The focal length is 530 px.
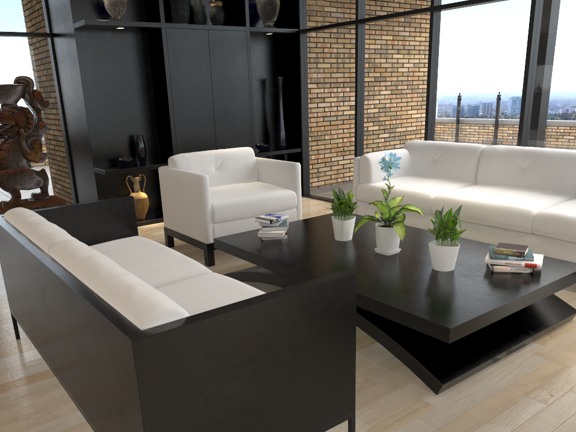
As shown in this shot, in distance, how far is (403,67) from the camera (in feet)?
18.2

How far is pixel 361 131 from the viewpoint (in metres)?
6.16

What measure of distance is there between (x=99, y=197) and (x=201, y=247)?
79.6 inches

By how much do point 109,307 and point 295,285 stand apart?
1.90 ft

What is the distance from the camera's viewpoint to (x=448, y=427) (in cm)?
214

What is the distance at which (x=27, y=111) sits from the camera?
18.0ft

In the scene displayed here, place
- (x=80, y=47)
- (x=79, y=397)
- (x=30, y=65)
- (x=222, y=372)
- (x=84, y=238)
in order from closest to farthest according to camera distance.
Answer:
(x=222, y=372) → (x=79, y=397) → (x=84, y=238) → (x=80, y=47) → (x=30, y=65)

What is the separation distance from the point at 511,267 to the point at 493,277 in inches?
5.8

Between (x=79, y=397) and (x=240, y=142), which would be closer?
(x=79, y=397)

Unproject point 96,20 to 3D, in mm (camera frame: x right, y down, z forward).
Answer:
(-1820, -1854, 5199)

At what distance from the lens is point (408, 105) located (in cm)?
557

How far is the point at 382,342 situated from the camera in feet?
8.56

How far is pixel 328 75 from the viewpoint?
6.45m

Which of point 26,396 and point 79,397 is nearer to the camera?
point 79,397

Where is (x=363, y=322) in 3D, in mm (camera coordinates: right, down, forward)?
(388, 549, 2694)

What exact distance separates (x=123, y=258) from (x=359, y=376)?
1408 millimetres

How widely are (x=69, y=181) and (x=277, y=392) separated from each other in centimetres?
549

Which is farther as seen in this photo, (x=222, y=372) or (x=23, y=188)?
(x=23, y=188)

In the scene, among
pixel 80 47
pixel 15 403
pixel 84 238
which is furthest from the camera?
pixel 80 47

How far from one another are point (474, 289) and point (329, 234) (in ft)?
4.42

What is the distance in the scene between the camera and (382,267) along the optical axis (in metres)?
3.08

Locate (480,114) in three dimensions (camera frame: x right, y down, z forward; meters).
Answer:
(1.75, -0.92, 4.95)

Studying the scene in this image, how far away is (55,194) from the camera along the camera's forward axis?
634cm
